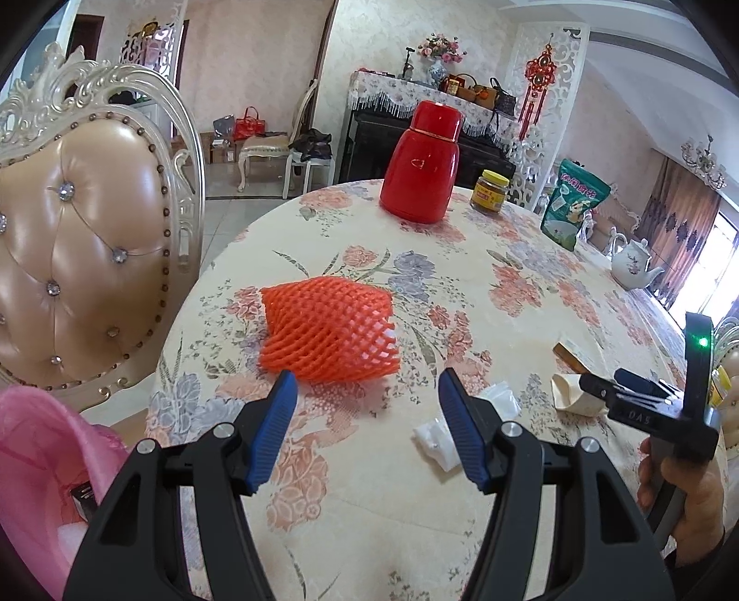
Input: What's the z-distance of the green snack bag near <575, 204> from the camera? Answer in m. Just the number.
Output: 0.611
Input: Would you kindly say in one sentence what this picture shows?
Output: It shows a gripper's view over a dining table with a few household items and some packaging on it, in an ornately decorated room.
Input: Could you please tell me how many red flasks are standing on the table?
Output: Just one.
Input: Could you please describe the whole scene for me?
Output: A table with a flowered cloth holds a red flask, a jar, a green bag, a white teapot, an orange-red foam net and some scraps of packaging. An ornate tufted chair and a pink bag are on the left, while a hand holding a black gripper is on the right. Behind the table are a dark piano-like piece of furniture with a vase of flowers on top and a red hanging decoration.
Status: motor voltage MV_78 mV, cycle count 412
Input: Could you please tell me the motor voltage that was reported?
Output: MV_78 mV
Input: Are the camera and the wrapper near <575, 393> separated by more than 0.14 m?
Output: yes
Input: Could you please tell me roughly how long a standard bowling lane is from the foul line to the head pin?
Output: It is 60 feet, or about 18.3 metres, long.
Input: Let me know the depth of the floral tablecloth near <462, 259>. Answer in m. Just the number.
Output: 0.454
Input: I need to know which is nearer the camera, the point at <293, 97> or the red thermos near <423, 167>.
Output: red thermos near <423, 167>
